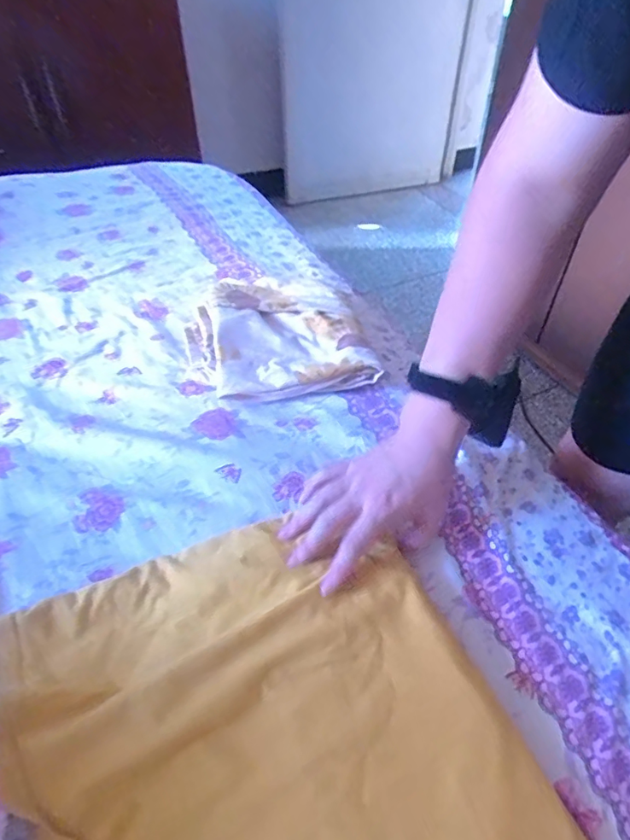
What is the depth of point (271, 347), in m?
0.624
